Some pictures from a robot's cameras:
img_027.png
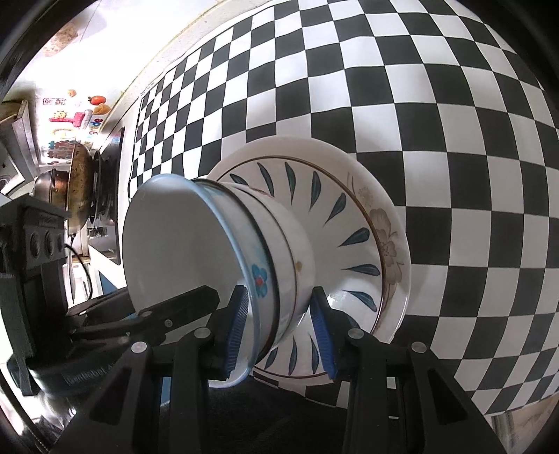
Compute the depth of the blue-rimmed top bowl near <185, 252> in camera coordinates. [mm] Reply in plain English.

It's 136 millimetres away.

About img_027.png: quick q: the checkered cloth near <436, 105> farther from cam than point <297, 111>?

No.

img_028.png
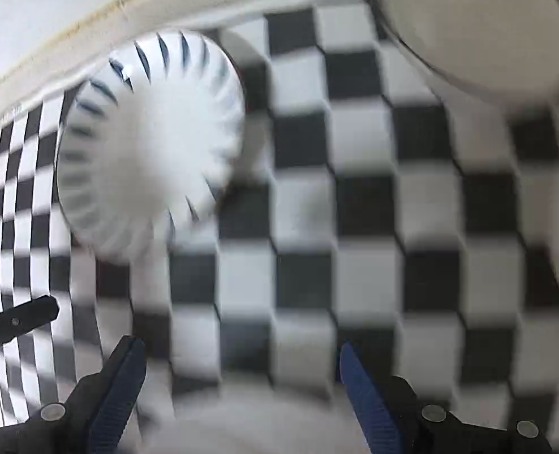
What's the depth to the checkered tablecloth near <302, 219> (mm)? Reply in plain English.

Somewhere near 214 millimetres.

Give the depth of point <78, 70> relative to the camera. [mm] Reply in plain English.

About 298 millimetres from the camera.

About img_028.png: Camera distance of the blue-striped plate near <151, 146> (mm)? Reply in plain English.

Roughly 254 millimetres from the viewpoint.

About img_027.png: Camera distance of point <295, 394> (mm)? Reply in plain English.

Point <295, 394> sits about 209 millimetres away.

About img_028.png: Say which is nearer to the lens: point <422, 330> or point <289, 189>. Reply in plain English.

Point <422, 330> is closer to the camera.

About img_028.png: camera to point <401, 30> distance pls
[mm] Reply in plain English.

About 180 millimetres from the camera.

